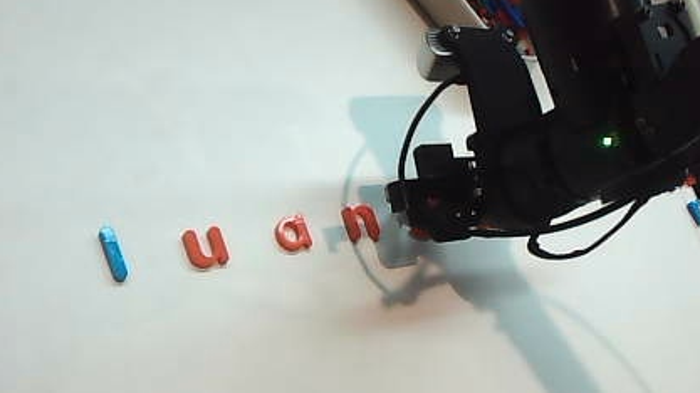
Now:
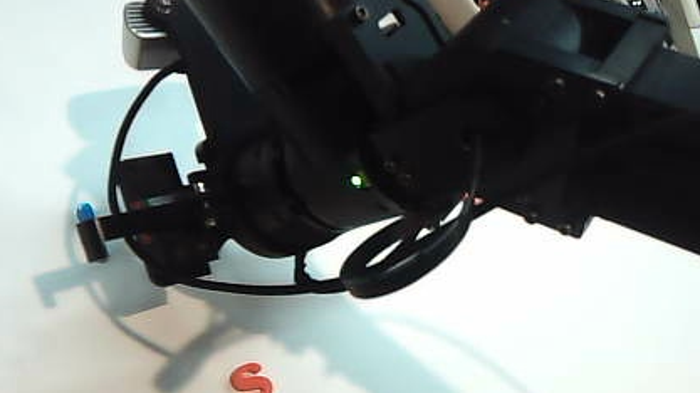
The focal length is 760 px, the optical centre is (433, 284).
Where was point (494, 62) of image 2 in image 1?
moved
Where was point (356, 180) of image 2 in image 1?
moved
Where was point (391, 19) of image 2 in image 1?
moved
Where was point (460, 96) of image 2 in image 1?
moved
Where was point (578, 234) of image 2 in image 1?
moved
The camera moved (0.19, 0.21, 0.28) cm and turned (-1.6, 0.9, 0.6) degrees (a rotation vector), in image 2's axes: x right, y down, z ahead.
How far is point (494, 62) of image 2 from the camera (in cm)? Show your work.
In image 1: it moved, so can't triangulate
Estimated depth ~ 21.9 cm
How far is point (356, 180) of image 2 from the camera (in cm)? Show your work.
In image 1: it moved, so can't triangulate
Estimated depth ~ 27.9 cm
